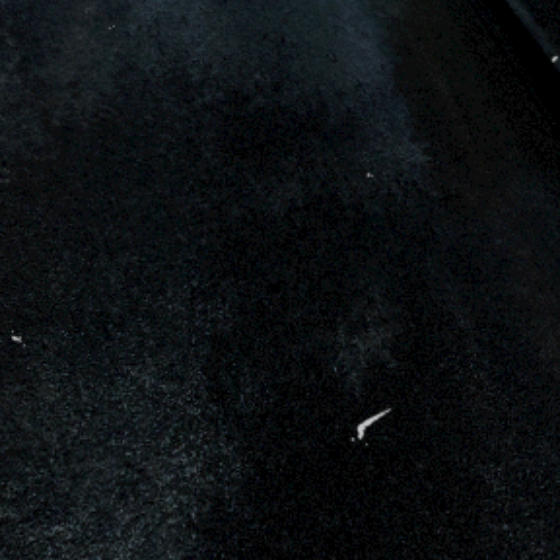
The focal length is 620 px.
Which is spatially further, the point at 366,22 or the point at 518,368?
the point at 366,22

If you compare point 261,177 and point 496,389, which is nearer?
point 496,389

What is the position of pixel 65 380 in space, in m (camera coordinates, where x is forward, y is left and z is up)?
(3.16, 1.03, -0.45)

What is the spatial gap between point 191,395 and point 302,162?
2.24m

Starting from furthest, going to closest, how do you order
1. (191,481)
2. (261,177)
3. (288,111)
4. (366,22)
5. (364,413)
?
(366,22) → (288,111) → (261,177) → (364,413) → (191,481)

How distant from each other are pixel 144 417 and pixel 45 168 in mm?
1753

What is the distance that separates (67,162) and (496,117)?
183 inches

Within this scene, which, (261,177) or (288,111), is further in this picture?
(288,111)

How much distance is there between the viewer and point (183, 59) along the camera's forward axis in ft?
17.1

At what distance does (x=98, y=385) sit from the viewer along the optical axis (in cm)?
320

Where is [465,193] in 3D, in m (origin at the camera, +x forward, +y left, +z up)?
(5.39, -1.63, 0.78)

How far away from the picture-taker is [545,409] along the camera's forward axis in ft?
13.6

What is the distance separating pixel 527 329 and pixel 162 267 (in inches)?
103

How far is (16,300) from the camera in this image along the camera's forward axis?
3.31 meters

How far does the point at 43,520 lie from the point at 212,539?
0.72 metres

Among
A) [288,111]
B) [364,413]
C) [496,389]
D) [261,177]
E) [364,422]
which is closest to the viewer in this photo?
[364,422]

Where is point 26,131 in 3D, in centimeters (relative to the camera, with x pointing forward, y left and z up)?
(405, 169, 100)

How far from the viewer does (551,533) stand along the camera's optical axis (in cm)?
359

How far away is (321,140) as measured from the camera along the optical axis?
5.14 metres

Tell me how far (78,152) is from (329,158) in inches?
78.4

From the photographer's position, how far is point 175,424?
3220mm

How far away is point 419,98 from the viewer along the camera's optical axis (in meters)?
6.22

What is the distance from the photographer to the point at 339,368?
377cm
